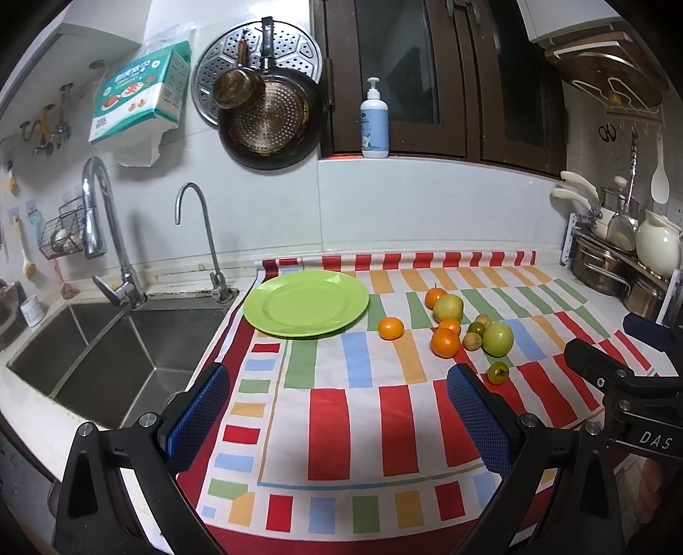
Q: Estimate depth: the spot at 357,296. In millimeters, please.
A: 458
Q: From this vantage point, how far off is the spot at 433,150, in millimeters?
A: 538
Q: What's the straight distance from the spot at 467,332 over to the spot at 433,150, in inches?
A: 17.4
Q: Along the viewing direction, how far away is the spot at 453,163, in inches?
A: 19.4
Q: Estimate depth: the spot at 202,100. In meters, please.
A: 0.400
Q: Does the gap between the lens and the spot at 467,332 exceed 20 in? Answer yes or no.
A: no
